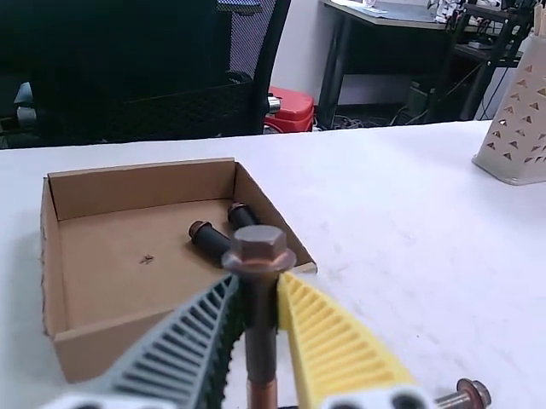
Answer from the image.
Answer this for the image: the surface at (x=41, y=327) closer to the camera than the bolt at pixel (x=260, y=249)?
=> no
How far is the bolt at pixel (x=260, y=249) to the surface at (x=113, y=303)? I need it in centimetres.
=> approx 17.9 cm
Can you estimate how far the surface at (x=430, y=189) is from the surface at (x=482, y=315)? I need it in centimetres.
=> It comes to 17.1 cm.
Give me the range from the camera to the surface at (x=430, y=189). I need it in centimetres.
=> 41.9 cm from the camera.
